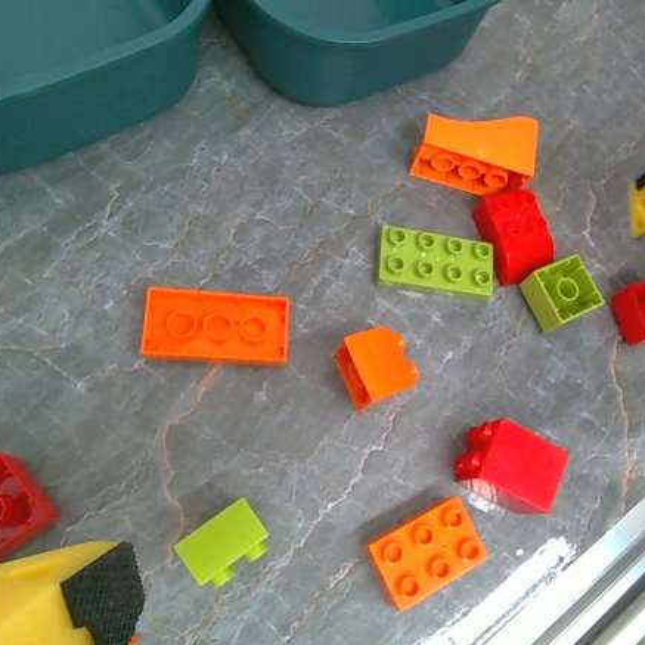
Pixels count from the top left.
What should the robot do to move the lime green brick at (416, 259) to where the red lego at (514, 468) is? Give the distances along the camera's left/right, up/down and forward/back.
right: 0.044 m, down: 0.104 m, back: 0.042 m
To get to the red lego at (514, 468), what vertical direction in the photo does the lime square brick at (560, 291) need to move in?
down
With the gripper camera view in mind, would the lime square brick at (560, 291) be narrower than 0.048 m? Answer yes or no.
yes
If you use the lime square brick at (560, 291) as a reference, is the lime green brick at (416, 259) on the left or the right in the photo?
left
